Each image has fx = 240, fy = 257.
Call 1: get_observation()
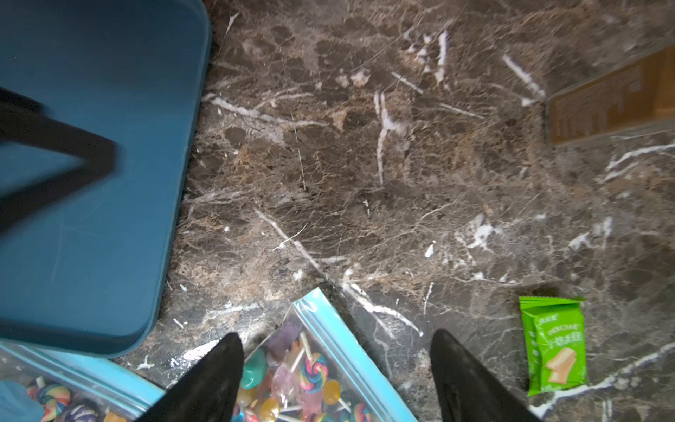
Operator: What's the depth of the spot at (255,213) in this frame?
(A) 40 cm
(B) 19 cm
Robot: B
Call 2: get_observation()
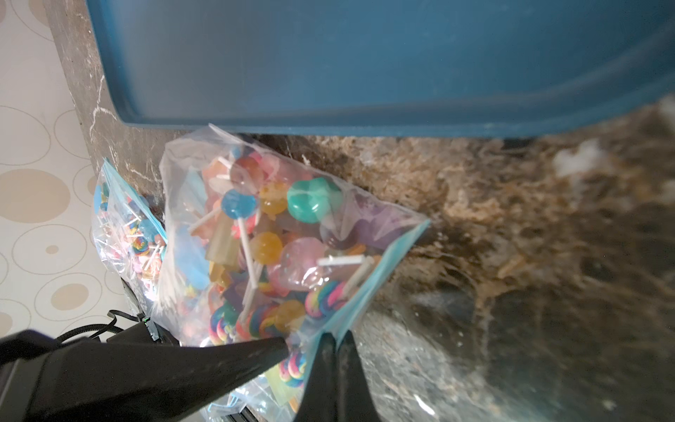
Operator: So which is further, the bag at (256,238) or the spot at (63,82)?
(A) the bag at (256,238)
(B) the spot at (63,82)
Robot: B
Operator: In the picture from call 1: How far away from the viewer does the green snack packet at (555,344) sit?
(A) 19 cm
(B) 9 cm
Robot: A
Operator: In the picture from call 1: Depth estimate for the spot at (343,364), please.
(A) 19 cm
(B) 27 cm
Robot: A
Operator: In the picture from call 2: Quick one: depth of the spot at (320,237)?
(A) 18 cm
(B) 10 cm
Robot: B
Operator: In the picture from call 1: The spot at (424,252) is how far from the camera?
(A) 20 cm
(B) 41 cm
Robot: A
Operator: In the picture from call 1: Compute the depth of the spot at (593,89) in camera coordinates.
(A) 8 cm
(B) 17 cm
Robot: B
